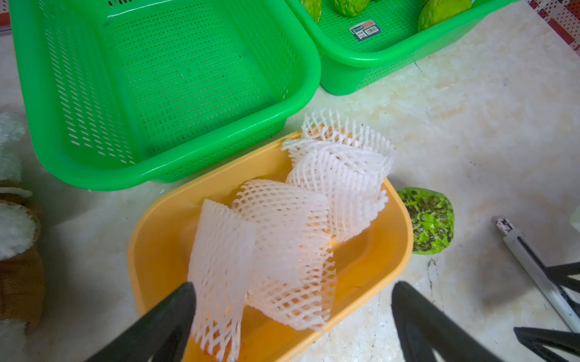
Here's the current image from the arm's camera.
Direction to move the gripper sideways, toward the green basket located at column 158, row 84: left.
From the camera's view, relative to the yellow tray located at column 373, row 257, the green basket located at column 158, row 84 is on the left.
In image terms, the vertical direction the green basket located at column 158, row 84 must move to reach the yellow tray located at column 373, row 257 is down.
